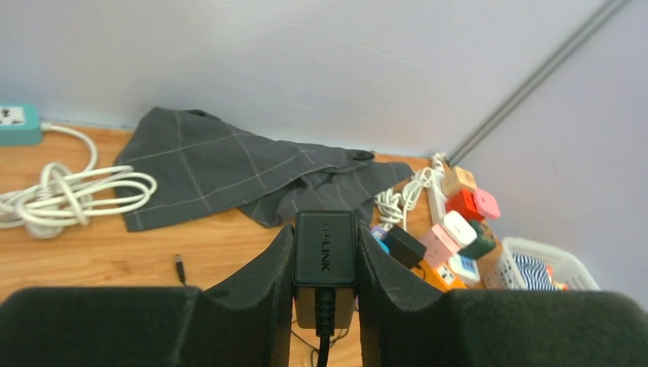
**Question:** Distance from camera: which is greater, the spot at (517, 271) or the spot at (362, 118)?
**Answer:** the spot at (362, 118)

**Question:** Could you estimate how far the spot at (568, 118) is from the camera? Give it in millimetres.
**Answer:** 768mm

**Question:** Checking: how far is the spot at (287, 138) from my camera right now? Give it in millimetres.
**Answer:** 707mm

